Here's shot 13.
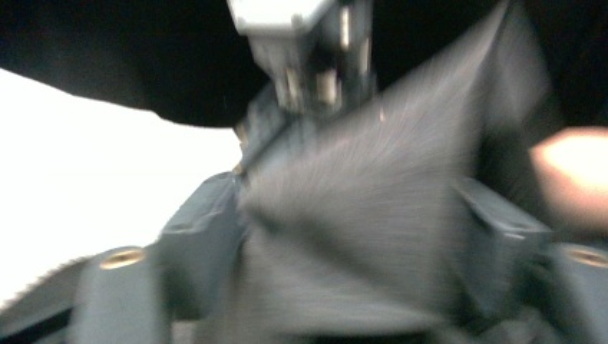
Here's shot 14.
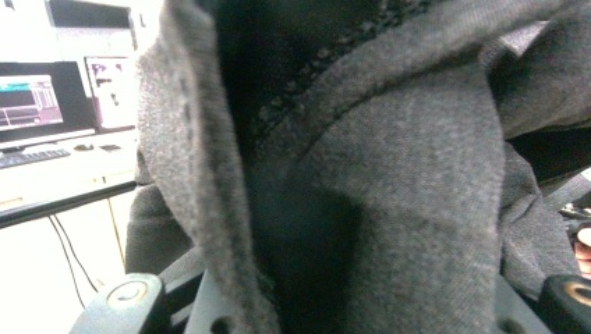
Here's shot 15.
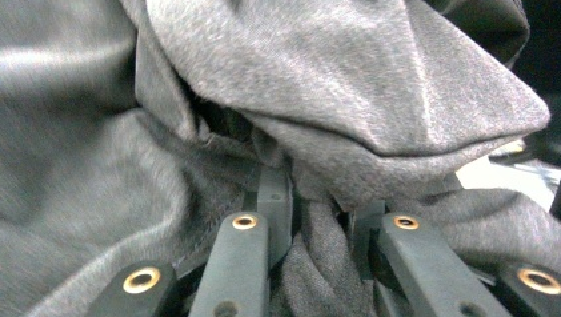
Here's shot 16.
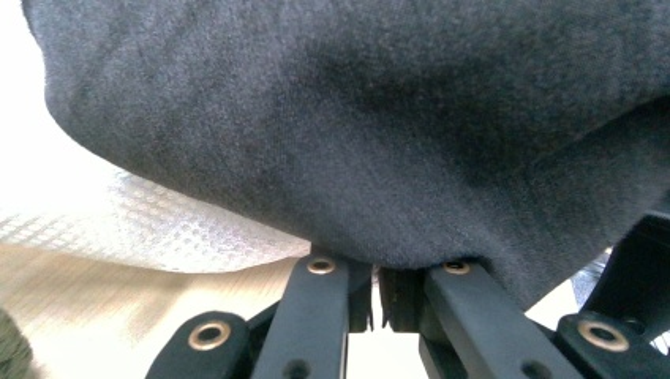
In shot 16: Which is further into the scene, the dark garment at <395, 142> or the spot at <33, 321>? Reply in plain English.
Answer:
The farther one is the spot at <33, 321>.
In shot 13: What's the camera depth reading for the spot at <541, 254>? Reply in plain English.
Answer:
Maybe 7.1 cm.
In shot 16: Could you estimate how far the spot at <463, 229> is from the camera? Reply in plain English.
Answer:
Roughly 7.3 cm.
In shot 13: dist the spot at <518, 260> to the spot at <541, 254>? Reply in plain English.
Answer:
It comes to 0.5 cm.
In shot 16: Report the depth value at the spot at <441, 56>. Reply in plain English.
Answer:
5.8 cm from the camera.
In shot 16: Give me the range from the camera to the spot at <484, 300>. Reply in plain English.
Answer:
About 6.1 cm.
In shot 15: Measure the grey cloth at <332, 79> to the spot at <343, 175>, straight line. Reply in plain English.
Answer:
Just about 2.4 cm.
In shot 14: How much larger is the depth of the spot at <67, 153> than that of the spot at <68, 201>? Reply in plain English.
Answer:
My estimate is 43.4 cm.
